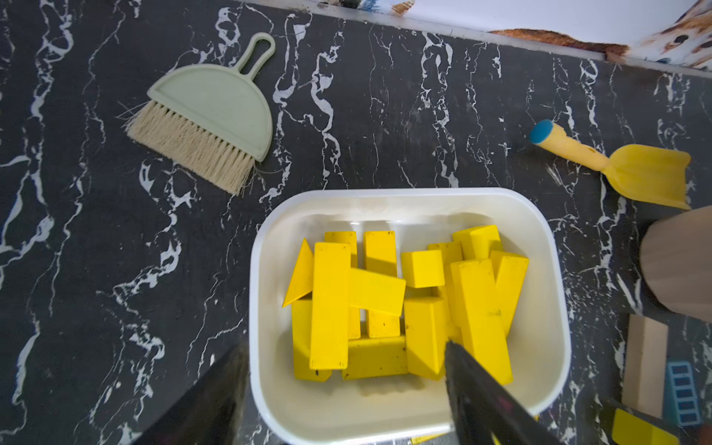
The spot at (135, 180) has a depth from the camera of 23.1 cm.
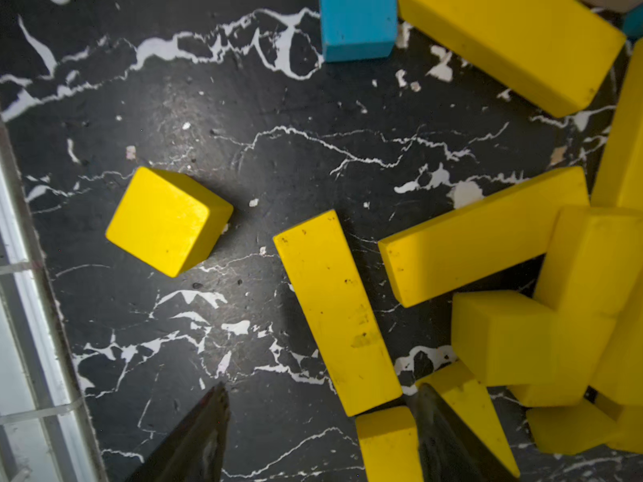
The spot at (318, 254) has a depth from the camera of 12.0 cm.
